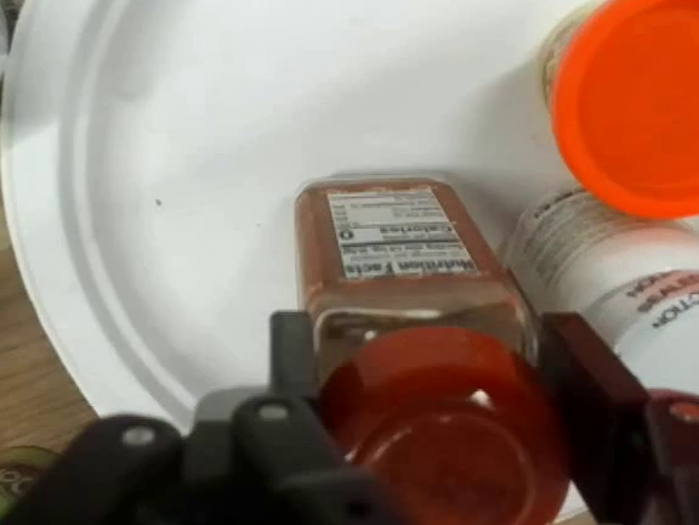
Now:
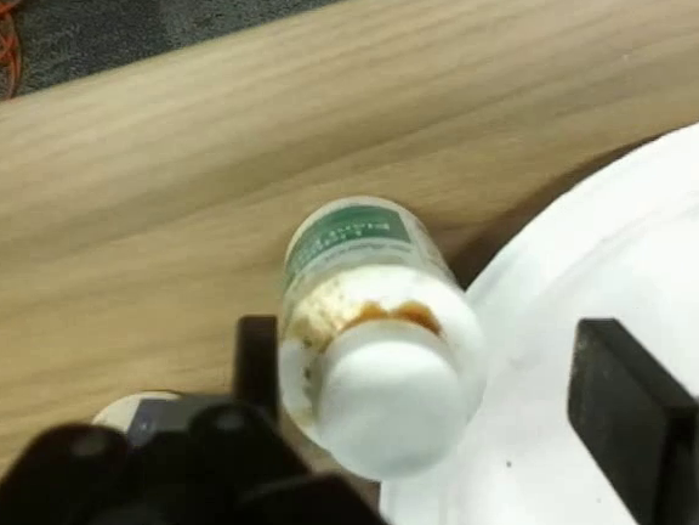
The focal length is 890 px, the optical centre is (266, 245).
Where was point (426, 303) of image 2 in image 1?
out of view
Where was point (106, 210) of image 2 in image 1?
out of view
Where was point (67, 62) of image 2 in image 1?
hidden
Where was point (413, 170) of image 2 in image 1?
out of view
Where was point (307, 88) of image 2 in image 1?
out of view
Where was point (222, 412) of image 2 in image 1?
on the gripper
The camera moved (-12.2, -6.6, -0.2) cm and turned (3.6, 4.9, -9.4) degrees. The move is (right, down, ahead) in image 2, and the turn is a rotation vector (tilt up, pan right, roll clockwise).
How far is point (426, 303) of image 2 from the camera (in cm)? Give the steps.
Same point in image 1: out of view, so can't triangulate
Estimated depth ≈ 17.0 cm
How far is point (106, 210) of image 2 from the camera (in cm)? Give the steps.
Same point in image 1: out of view, so can't triangulate
Estimated depth ≈ 24.7 cm
